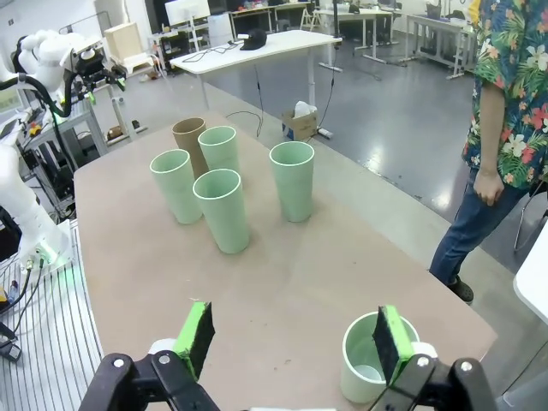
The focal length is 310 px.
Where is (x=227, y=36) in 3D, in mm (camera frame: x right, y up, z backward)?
(-772, 3014, -4472)

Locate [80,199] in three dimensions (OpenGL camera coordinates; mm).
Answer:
(-620, 57, -852)

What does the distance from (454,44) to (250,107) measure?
11.269ft

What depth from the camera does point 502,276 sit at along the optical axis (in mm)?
1428

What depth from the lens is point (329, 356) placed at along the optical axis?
1.480 ft

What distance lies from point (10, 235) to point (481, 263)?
295.5cm

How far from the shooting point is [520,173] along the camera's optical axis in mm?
692

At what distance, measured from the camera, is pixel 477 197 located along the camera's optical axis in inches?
34.84

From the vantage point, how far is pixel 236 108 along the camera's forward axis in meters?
3.391

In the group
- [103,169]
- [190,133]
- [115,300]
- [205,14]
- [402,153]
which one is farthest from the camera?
[205,14]

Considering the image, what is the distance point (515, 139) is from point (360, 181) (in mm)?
1496

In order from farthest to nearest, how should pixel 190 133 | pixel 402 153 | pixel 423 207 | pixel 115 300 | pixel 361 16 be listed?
pixel 361 16 → pixel 402 153 → pixel 423 207 → pixel 190 133 → pixel 115 300

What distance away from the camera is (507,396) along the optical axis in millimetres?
898

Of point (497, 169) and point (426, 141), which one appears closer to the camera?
point (497, 169)

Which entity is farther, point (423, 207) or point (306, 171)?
point (423, 207)

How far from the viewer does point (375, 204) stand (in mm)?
1977

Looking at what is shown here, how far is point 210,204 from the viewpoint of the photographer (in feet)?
1.714

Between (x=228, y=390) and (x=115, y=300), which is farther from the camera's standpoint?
(x=115, y=300)

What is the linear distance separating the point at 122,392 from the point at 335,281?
0.511 metres

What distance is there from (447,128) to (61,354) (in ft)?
10.868

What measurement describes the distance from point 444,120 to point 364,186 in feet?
5.099

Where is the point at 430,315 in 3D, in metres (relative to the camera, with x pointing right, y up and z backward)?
(0.276, -0.174, -0.472)

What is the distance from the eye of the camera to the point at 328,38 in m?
2.096
